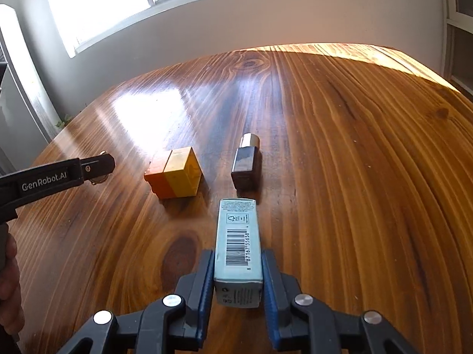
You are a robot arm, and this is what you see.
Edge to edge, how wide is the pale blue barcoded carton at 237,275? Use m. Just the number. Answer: 0.022
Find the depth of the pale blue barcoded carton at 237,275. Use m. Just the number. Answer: 0.101
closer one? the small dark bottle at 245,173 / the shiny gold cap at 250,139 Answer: small dark bottle
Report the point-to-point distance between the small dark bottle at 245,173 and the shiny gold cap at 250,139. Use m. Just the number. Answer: 0.048
